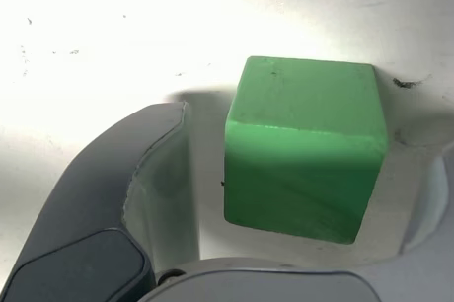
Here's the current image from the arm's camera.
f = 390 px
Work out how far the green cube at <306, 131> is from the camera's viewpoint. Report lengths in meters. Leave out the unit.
0.09

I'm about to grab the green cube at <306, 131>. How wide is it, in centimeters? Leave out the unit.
4

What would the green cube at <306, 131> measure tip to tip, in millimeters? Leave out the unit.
54

